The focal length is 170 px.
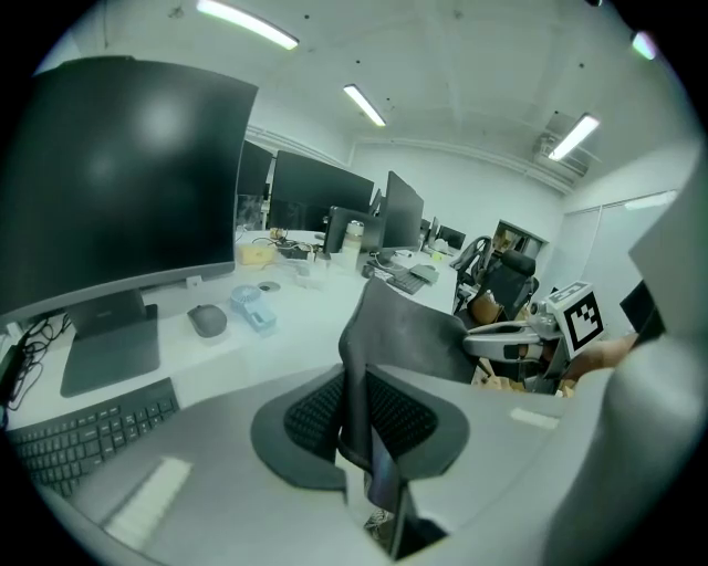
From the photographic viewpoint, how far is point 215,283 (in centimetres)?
39.2

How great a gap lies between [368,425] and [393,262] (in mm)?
990

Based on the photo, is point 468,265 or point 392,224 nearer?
point 392,224

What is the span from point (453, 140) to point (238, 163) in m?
4.38

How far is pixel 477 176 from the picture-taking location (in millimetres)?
2652

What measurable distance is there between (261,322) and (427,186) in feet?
13.31

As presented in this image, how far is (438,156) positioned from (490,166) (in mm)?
1143

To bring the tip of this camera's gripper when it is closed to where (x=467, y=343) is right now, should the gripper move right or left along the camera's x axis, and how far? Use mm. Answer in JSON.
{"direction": "right", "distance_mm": 144}

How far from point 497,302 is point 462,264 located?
474mm

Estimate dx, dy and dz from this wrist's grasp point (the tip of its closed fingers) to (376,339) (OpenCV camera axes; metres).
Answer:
(0.012, -0.002, 0.031)

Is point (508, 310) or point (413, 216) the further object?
point (508, 310)

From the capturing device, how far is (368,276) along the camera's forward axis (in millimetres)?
703

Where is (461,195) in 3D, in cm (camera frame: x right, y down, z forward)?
(226.9, -181.4, 290.1)

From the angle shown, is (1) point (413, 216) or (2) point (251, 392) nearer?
(2) point (251, 392)

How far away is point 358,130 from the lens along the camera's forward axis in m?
3.41

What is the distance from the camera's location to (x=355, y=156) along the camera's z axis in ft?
12.51

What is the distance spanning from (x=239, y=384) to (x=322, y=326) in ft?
0.67

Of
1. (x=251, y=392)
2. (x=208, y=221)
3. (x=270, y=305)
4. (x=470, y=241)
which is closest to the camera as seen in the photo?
(x=251, y=392)

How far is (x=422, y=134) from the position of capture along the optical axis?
9.400ft

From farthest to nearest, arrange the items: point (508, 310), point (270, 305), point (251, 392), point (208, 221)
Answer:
point (508, 310) > point (270, 305) > point (208, 221) > point (251, 392)

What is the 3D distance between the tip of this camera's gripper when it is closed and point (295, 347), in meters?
0.23

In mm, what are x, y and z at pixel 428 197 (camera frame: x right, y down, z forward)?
(1644, -1846, 3238)

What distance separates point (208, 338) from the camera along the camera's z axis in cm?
23.9

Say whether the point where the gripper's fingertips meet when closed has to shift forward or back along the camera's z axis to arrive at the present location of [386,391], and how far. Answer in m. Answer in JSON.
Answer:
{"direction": "back", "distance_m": 0.030}

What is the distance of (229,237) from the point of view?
236 millimetres

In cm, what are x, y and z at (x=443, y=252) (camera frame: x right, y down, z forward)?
(141.7, -45.9, 243.2)

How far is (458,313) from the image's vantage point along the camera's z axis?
1.32 metres
